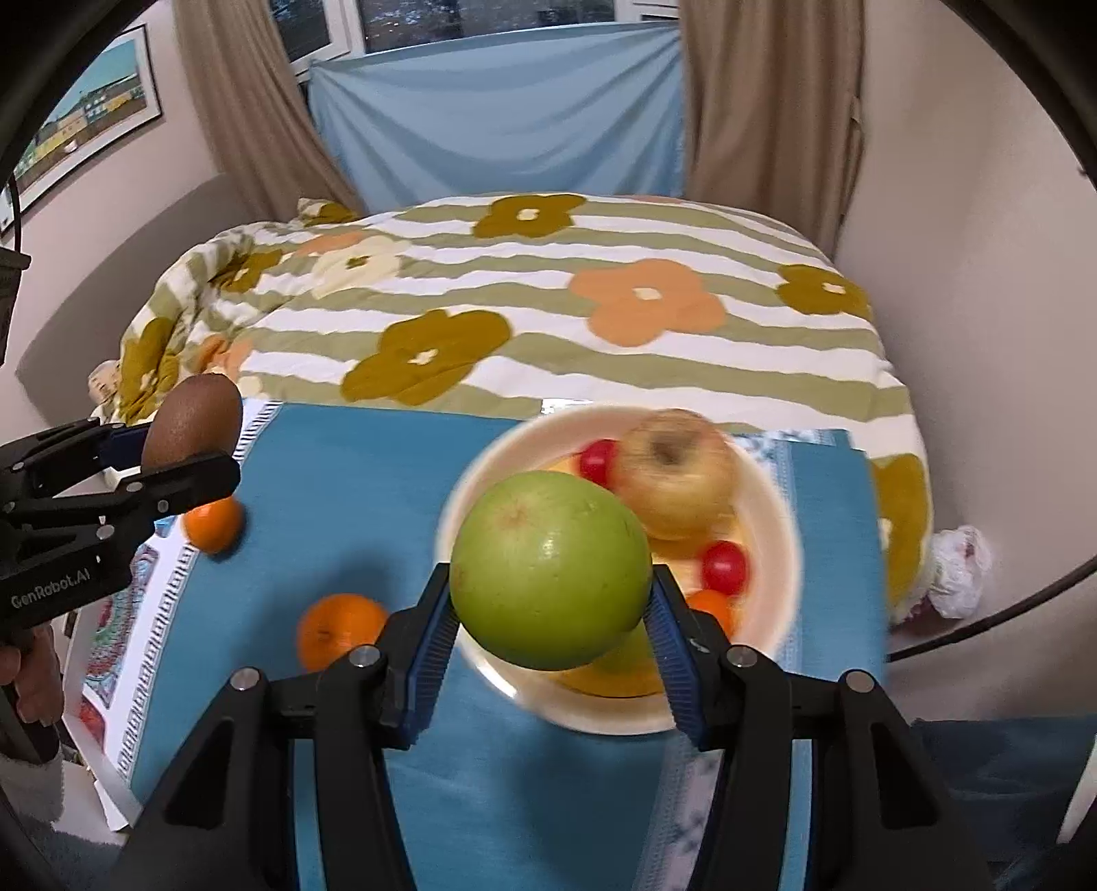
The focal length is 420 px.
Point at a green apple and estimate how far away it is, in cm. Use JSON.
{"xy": [549, 569], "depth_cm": 8.6}
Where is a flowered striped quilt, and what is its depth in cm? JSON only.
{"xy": [549, 330], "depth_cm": 66.0}
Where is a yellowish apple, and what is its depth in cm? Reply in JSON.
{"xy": [672, 473], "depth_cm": 20.4}
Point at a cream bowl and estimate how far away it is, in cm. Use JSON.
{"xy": [775, 521], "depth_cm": 21.9}
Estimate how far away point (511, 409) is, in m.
0.56
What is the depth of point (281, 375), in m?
0.69
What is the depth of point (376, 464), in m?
0.30
